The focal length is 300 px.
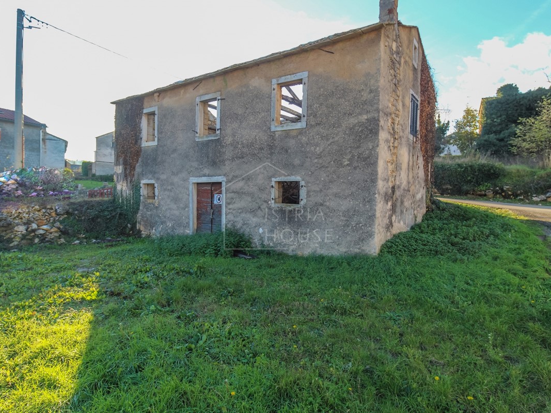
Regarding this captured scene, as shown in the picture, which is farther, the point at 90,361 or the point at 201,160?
the point at 201,160

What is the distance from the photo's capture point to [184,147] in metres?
10.2

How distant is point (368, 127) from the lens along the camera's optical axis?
6819 mm

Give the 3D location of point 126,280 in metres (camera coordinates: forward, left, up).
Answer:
(5.83, 2.92, -1.45)

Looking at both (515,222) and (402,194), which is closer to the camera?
(402,194)

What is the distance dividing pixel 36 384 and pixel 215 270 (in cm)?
380

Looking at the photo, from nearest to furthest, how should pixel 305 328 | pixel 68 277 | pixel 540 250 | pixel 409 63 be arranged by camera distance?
pixel 305 328, pixel 68 277, pixel 540 250, pixel 409 63

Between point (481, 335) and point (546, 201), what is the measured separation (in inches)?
709

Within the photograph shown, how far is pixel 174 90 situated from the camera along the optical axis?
416 inches

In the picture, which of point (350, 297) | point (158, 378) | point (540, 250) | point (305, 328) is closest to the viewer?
point (158, 378)

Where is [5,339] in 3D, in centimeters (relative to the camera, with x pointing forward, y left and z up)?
(352, 320, -158)

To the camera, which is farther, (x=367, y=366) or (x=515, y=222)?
(x=515, y=222)

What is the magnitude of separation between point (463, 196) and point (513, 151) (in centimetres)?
644

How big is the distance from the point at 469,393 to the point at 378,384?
79 centimetres

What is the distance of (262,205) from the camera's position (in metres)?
8.34

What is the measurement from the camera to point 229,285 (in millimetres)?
5474

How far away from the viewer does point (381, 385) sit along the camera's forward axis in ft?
9.52

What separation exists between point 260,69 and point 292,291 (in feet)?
20.5

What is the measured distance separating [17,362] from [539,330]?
614 centimetres

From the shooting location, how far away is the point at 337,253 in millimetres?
7216

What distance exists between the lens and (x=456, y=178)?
20085 mm

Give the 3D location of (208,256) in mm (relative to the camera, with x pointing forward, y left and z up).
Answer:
(7943, 1792, -1327)

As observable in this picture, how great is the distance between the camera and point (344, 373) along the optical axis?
9.86 ft
